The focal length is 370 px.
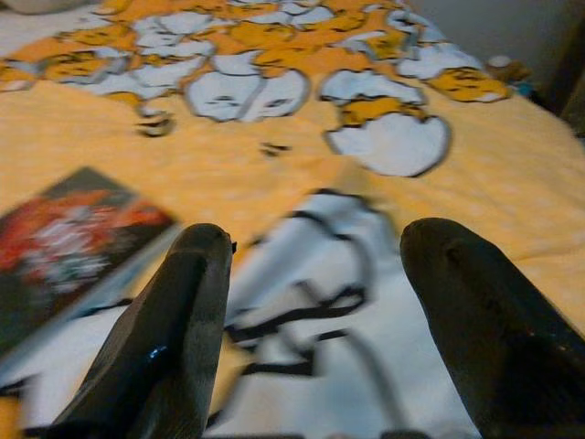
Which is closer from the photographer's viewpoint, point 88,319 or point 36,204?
point 88,319

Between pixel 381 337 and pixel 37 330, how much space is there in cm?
20.5

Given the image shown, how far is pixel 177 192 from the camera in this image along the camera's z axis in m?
0.32

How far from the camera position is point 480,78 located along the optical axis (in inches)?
20.35

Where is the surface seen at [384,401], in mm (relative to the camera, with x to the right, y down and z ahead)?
(43, 82, 169)

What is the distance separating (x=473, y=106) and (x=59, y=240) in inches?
17.96

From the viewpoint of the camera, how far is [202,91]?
1.730ft

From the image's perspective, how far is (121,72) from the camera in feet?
1.95

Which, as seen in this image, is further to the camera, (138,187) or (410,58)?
(410,58)

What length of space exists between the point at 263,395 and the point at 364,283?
7.8 centimetres

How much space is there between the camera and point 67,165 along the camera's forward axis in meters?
0.36

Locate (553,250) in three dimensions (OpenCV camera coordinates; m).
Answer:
(0.196, 0.022, 0.276)

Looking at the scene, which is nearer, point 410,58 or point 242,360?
point 242,360

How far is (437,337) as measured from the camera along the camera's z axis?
9.0 cm

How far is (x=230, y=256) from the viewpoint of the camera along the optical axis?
11.1 centimetres

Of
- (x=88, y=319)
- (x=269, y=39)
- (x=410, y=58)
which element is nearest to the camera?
(x=88, y=319)

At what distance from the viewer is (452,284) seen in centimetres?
7.7

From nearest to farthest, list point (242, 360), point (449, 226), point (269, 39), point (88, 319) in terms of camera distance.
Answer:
1. point (449, 226)
2. point (242, 360)
3. point (88, 319)
4. point (269, 39)

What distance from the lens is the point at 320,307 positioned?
0.20 metres

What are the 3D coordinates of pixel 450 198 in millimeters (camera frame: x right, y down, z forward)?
(138, -19, 321)

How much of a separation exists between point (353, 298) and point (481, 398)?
0.417 feet

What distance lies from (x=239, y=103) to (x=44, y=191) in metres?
0.26

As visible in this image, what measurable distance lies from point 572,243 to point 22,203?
447mm
